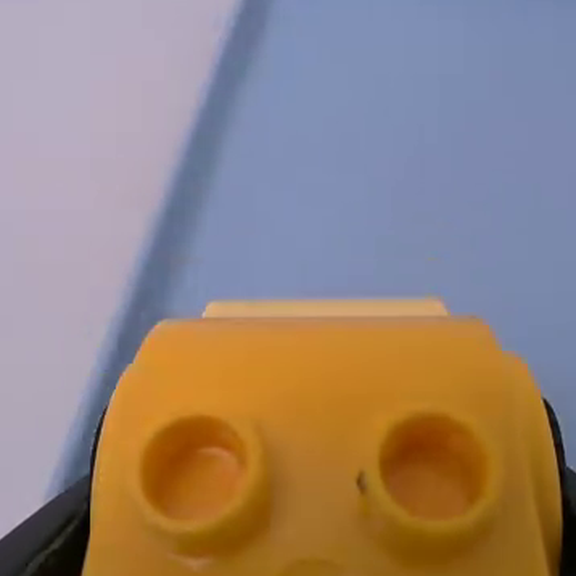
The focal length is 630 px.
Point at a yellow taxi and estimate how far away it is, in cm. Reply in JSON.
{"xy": [314, 517], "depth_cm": 6.6}
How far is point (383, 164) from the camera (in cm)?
18.8
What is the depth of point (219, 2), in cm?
23.2
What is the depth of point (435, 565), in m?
0.065
